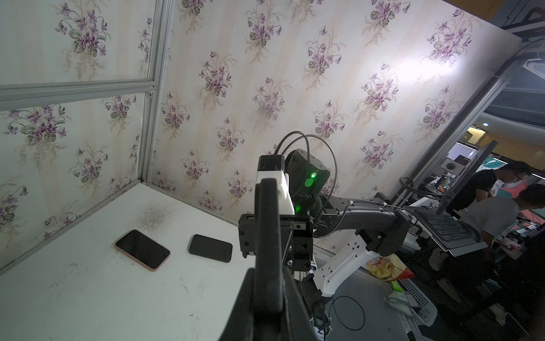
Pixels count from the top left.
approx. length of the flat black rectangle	154 mm.
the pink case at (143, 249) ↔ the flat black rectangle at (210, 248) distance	209 mm.
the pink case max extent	152 mm.
